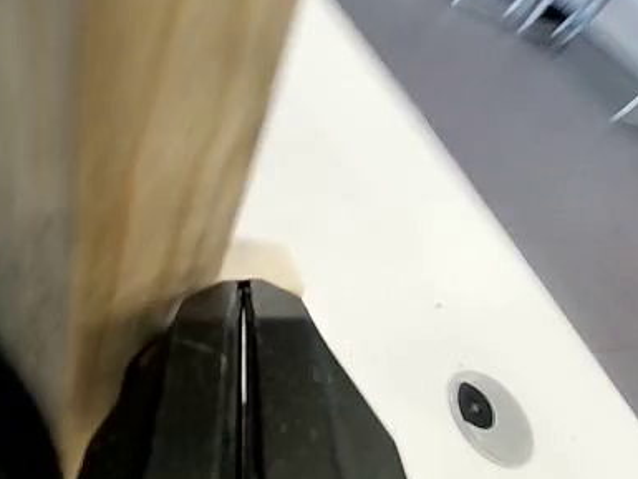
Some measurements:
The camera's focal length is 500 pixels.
Prompt: Depth-wise, the round fitting at (476, 405) or the surface at (103, 453): which comes first?
Response: The surface at (103, 453).

Prompt: how far is it the surface at (527, 469) to the surface at (103, 453)
Response: 30.1 cm.

Prompt: I need to know: is the surface at (78, 333) nearer the camera than the surface at (527, 469) is? True or false?
Response: True.

Prompt: Going by depth from the camera, is the surface at (110, 380) the nearer one relative to the surface at (436, 446)? True or false?
Response: True.

Prompt: The surface at (476, 377) — depth?
Response: 33.6 cm.

Prompt: Estimate, in the real 3D scene, the distance from the surface at (110, 380) to the surface at (78, 333).
Response: 1.4 cm.

Prompt: Depth to the surface at (130, 40), please.
Response: 4.4 cm.

